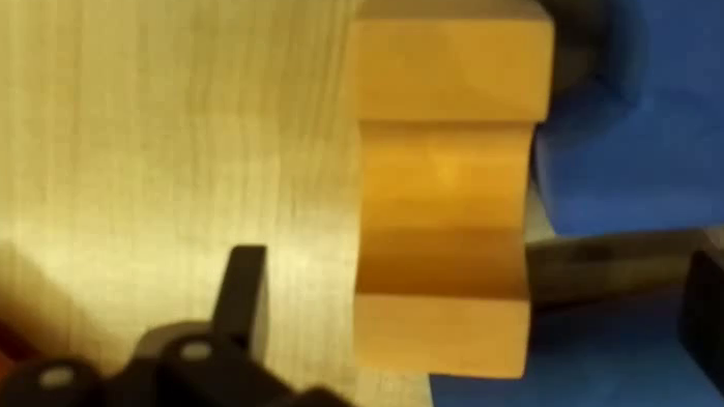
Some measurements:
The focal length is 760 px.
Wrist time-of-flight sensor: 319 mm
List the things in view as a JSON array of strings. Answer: ["orange block with a curved hollow", "blue objects", "black gripper parts", "wood-grain surface"]
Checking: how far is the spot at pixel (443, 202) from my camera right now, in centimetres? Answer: approx. 16.6 centimetres
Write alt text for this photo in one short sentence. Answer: A blurry close-up of an orange block with a curved hollow beside blue objects on a pale wood-grain surface, with black gripper parts at the edges.
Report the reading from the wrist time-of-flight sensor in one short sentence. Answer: The wrist time-of-flight sensor reads 319 mm.
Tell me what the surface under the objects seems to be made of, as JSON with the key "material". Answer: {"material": "wood or wood-look laminate"}
